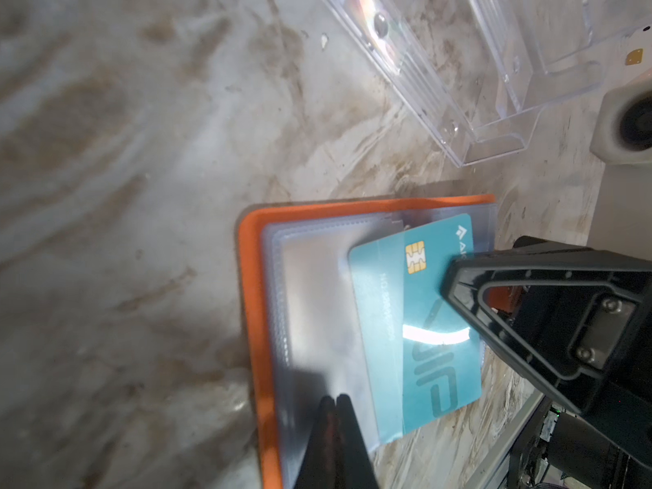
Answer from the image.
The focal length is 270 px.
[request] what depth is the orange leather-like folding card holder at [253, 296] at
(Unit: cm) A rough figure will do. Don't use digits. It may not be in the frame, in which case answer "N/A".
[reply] Eight centimetres
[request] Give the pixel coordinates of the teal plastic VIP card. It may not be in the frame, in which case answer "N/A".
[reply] [414, 338]
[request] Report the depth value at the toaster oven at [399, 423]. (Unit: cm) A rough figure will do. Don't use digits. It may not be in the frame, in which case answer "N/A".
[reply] N/A
